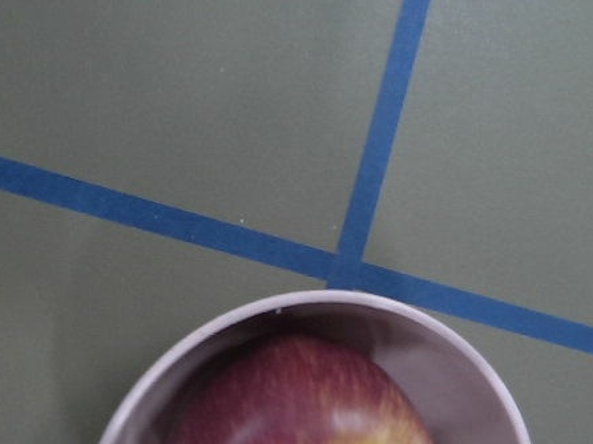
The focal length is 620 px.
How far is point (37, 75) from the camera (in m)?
0.200
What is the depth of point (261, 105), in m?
0.215
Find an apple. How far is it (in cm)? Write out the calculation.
Location: (299, 431)
Edges: (173, 426), (423, 426)
Apparent size = 423 − 173 = 250 px
Physical size ≈ 6.9 cm
Distance from the camera = focal length × physical size ÷ apparent size = 620 × 6.9 ÷ 250 = 17.1 cm
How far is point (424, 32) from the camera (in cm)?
22.7
